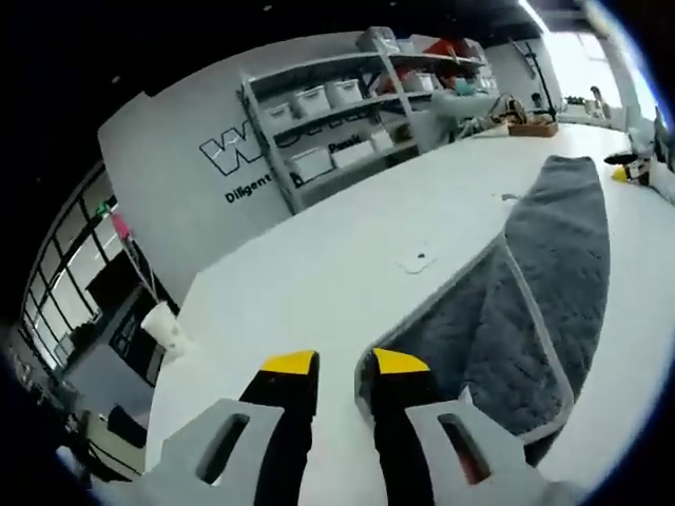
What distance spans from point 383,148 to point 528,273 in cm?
246.0

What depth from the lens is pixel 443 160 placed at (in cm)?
71.8

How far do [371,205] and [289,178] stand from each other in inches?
55.83

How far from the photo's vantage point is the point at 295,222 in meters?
0.718

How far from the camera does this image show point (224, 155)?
6.502ft

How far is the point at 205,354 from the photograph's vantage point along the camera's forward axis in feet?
0.908

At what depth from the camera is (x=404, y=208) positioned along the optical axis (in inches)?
18.31

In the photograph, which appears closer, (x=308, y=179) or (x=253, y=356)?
(x=253, y=356)

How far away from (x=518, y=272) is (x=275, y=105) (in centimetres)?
263.3

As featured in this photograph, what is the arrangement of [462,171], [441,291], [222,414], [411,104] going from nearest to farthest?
[222,414], [441,291], [462,171], [411,104]

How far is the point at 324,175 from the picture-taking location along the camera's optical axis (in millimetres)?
1984

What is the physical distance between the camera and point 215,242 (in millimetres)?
2167

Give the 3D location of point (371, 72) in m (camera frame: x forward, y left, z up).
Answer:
(2.323, -0.414, 2.477)

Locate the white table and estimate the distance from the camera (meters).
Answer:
(316, 285), 0.336 meters

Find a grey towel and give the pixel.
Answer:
[548,264]

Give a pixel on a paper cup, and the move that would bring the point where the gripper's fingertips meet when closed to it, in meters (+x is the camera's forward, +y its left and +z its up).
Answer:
[164,327], offset (0.158, 0.308, -0.081)

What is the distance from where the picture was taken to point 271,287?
1.274 ft

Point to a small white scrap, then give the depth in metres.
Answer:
[420, 259], 0.287 metres

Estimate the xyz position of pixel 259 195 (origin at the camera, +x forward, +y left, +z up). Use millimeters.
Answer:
(2272, 891, 617)

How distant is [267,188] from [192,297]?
78.25 inches

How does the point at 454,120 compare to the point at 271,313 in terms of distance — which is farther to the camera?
the point at 454,120
